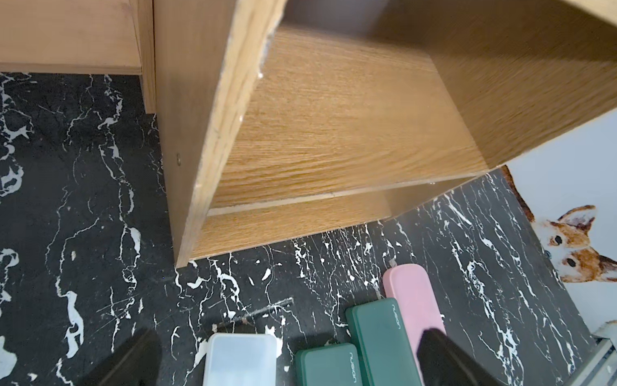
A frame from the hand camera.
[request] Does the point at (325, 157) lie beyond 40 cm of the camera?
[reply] no
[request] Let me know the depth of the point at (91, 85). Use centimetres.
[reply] Maybe 32.2 cm.
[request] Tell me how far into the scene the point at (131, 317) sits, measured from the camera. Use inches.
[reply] Approximately 10.2 in.
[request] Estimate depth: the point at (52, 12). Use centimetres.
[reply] That's 25.4 cm.
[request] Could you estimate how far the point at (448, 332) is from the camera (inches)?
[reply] That's 16.7 in.
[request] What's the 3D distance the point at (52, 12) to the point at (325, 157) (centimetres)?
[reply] About 30.9 cm, straight-line.
